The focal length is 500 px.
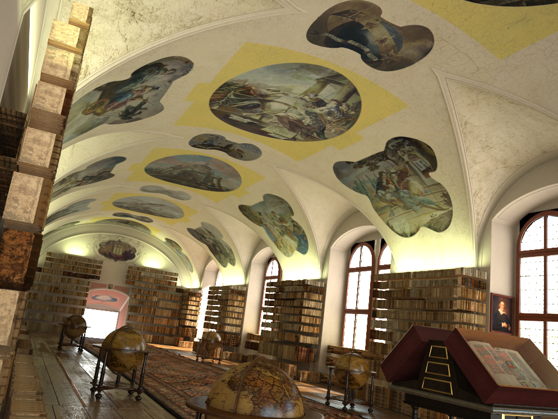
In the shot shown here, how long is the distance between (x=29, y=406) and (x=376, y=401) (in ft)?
34.4

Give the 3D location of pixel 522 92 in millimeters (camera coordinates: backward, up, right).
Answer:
(-9943, 2324, 4853)

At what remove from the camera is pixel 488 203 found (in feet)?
43.2

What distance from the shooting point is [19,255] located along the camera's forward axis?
4.63 m

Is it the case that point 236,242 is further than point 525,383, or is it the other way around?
point 236,242

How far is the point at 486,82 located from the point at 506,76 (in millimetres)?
433

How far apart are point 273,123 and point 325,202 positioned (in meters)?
5.40

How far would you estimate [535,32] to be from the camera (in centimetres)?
871

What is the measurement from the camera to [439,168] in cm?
1300

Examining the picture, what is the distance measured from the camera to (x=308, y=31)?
32.0 feet

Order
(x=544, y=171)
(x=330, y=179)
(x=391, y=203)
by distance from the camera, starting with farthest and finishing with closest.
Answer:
1. (x=330, y=179)
2. (x=391, y=203)
3. (x=544, y=171)

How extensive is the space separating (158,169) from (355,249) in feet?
28.0

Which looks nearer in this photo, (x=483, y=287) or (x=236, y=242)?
(x=483, y=287)

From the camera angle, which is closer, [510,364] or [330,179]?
[510,364]

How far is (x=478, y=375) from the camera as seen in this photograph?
203 inches

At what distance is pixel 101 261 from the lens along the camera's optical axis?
32.2 m

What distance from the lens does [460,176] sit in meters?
12.7

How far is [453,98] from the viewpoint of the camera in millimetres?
10974

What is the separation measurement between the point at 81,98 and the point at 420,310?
35.5 ft

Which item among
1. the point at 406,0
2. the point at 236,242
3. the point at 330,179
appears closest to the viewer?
the point at 406,0

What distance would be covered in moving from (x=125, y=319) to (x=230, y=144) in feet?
69.0

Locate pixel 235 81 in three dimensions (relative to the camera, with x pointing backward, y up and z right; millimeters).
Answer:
(-11879, 3043, -1026)

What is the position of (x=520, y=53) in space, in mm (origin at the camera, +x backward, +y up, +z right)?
(-9205, 2870, 4444)
